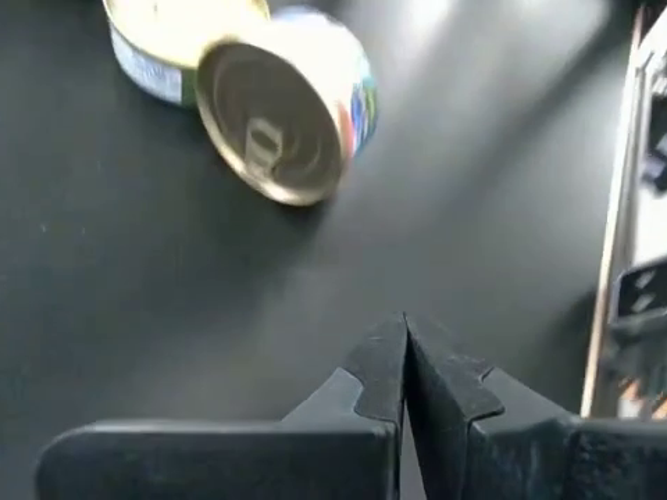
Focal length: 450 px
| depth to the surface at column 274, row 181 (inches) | 9.6 |
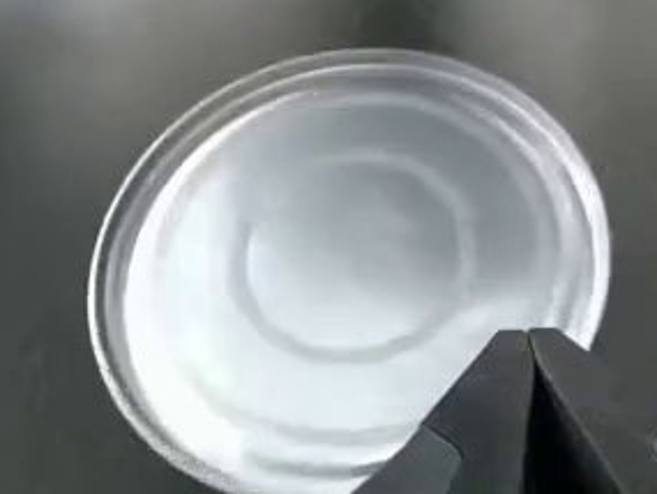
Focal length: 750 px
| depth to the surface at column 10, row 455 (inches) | 5.9 |
